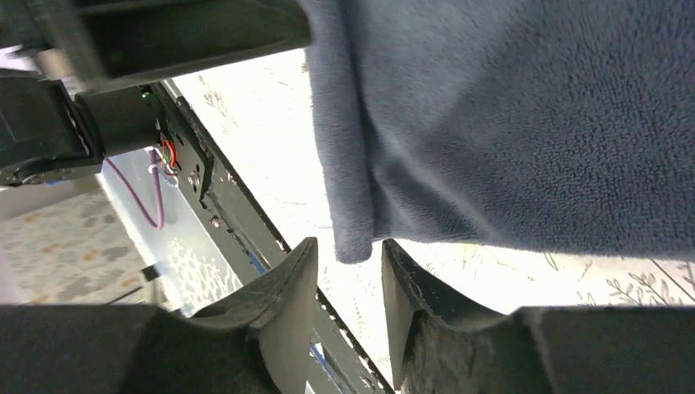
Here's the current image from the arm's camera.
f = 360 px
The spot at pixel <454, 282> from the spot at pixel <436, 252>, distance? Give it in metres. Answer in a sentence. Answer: A straight line from the spot at pixel <454, 282> to the spot at pixel <436, 252> would be 0.018 metres long.
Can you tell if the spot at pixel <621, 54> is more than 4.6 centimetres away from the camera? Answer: Yes.
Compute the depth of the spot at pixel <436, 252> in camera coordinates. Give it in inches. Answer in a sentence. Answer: Looking through the camera, the spot at pixel <436, 252> is about 7.2 inches away.
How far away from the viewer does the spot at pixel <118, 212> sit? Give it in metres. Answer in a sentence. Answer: Relative to the camera, the spot at pixel <118, 212> sits at a depth of 0.792 metres.
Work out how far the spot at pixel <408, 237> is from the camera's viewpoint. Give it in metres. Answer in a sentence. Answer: The spot at pixel <408, 237> lies at roughly 0.177 metres from the camera.
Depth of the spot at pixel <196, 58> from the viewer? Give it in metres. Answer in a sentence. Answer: The distance between the lens and the spot at pixel <196, 58> is 0.135 metres.
